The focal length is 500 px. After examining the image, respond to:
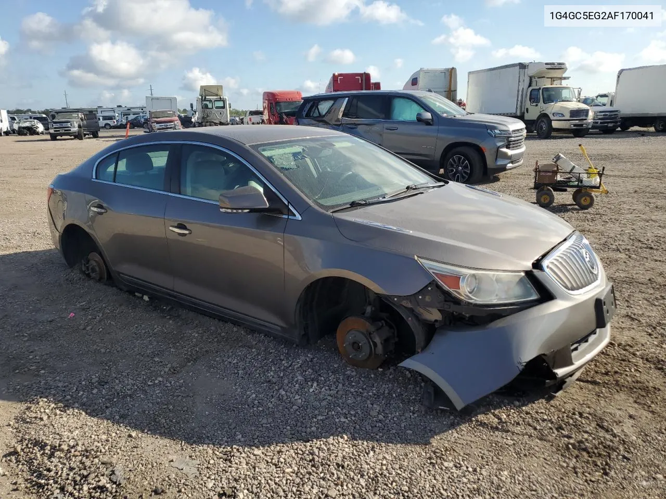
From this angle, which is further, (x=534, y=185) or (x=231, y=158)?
(x=534, y=185)

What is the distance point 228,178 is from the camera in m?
3.63

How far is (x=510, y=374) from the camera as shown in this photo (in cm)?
251

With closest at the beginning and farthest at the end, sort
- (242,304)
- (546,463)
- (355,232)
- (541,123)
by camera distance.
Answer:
1. (546,463)
2. (355,232)
3. (242,304)
4. (541,123)

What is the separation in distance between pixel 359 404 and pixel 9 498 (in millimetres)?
1816

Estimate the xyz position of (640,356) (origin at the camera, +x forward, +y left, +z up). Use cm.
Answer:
(333, -207, -72)

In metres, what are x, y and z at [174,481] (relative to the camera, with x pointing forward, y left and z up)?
(2.42, 0.78, -1.13)

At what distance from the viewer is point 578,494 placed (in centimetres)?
224

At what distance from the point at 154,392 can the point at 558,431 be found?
2.41 m

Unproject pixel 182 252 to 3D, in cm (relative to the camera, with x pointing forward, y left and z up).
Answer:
(381, 116, -3)

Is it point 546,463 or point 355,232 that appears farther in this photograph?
point 355,232

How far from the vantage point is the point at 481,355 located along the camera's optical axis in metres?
2.54

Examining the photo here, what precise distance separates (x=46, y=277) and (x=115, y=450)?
340 centimetres

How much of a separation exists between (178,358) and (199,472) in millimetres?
1264

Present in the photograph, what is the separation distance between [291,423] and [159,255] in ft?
6.30

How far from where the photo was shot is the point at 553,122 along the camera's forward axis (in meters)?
22.8

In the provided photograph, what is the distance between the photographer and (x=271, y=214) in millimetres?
3312

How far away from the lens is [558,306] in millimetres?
2641

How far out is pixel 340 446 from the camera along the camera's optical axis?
2607 mm

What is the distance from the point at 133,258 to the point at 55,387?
1308 millimetres

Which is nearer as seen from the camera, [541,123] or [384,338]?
[384,338]

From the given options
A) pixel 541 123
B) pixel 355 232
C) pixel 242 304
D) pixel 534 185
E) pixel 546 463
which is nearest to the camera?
pixel 546 463

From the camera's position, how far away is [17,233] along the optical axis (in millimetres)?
7395
